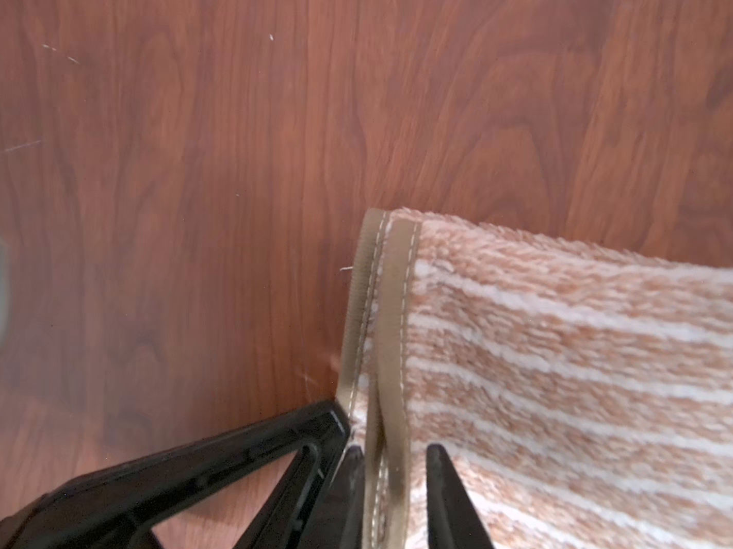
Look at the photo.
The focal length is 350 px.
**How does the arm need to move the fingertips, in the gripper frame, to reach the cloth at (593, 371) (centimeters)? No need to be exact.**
6cm right, then 1cm up, then 2cm forward

